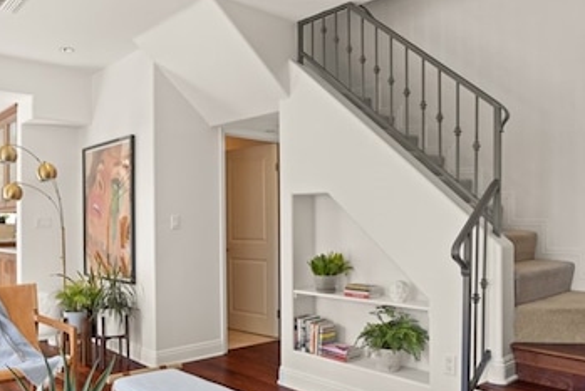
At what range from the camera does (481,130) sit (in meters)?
4.11

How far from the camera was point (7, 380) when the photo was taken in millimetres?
2897

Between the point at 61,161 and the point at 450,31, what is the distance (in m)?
4.00

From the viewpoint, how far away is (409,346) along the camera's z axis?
11.7ft

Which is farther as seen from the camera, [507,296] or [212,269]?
[212,269]

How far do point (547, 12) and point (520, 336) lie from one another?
7.38 ft

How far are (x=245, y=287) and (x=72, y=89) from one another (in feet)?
9.27

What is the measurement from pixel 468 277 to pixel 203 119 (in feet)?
9.81

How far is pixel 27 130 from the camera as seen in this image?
17.6ft

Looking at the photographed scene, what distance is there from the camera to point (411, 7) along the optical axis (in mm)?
4540

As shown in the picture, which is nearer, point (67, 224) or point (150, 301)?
point (150, 301)

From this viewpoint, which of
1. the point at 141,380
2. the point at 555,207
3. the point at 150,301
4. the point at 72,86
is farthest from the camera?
the point at 72,86

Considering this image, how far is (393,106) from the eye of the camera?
14.7 ft

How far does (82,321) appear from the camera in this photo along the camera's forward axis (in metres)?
4.34

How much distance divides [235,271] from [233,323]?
62 centimetres

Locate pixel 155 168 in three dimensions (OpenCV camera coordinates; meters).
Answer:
(-1.22, -0.23, 4.57)

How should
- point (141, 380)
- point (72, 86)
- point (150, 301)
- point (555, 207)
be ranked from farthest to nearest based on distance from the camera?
point (72, 86)
point (150, 301)
point (555, 207)
point (141, 380)

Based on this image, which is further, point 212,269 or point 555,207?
point 212,269

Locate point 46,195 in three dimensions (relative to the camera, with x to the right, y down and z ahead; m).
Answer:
(-2.61, 0.00, 5.35)

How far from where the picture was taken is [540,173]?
153 inches

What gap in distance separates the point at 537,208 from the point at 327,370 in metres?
1.86

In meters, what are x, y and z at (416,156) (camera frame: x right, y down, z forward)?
(0.79, -0.24, 3.59)

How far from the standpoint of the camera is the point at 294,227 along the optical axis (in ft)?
13.7
